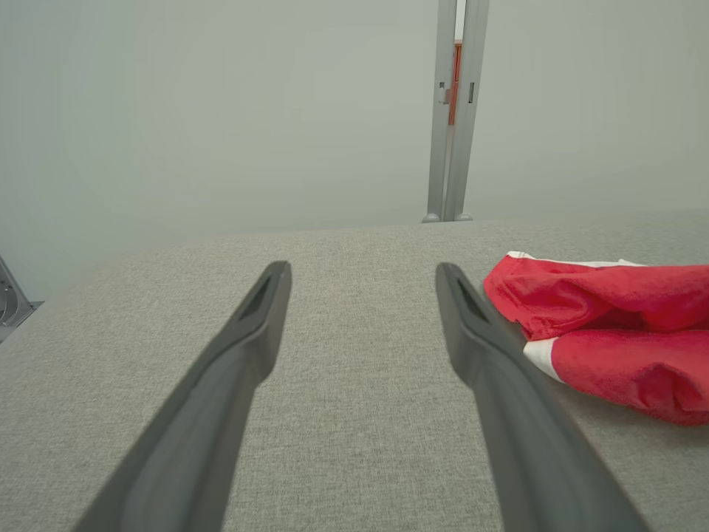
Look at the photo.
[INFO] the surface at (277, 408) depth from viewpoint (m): 0.240
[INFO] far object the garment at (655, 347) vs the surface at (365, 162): surface at (365, 162)
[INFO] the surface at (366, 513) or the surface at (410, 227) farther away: surface at (410, 227)
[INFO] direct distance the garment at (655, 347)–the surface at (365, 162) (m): 0.590
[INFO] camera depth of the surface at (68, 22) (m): 0.560
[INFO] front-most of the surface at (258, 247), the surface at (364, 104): surface at (258, 247)
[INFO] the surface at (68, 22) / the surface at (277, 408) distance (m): 0.729
